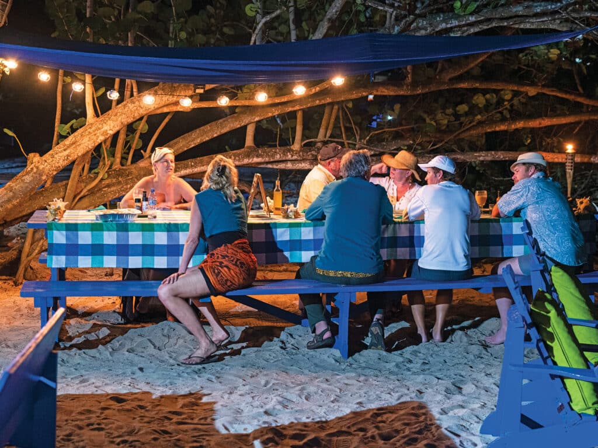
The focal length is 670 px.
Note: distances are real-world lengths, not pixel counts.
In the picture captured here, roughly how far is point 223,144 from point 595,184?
6684mm

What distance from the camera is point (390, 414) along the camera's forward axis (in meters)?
3.41

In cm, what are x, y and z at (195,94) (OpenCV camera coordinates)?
(-105, -132, 686)

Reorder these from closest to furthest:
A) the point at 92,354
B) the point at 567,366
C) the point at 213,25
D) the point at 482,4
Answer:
1. the point at 567,366
2. the point at 92,354
3. the point at 482,4
4. the point at 213,25

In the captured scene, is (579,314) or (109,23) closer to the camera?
(579,314)

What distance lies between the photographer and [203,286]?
4172 millimetres

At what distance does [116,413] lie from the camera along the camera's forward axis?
3389 mm

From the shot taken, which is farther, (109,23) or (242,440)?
(109,23)

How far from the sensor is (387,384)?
388 cm

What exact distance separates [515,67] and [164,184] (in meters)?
5.67

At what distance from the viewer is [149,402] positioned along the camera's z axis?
11.7ft

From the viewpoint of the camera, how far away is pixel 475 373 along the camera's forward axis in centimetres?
407

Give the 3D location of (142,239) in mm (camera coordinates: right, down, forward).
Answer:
(-1063, 105, 4582)

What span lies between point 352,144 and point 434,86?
1.40m

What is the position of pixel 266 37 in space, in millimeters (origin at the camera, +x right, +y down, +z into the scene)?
(-372, -2110, 7590)

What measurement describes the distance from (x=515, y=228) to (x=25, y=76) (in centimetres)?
1468

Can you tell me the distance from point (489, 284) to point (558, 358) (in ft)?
6.05

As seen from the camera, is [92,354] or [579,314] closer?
[579,314]

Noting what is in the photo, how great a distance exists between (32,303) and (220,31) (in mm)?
4281

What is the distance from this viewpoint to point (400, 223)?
488cm

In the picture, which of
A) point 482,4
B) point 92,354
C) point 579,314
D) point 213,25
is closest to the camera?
point 579,314

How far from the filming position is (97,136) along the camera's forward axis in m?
6.68

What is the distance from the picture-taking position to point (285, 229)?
15.7 feet
